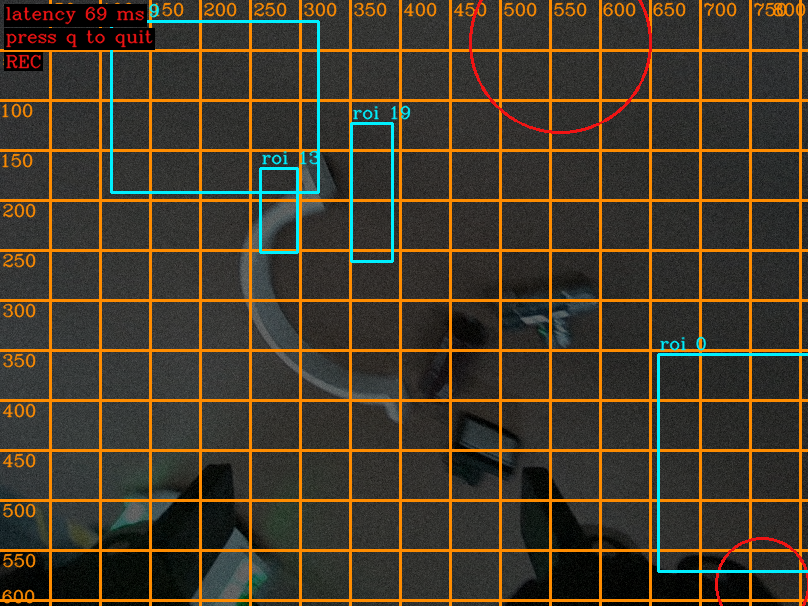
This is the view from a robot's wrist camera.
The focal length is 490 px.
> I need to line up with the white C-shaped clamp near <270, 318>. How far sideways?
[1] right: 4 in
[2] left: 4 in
[2]
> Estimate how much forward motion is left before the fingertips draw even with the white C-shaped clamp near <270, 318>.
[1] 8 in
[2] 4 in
[1]
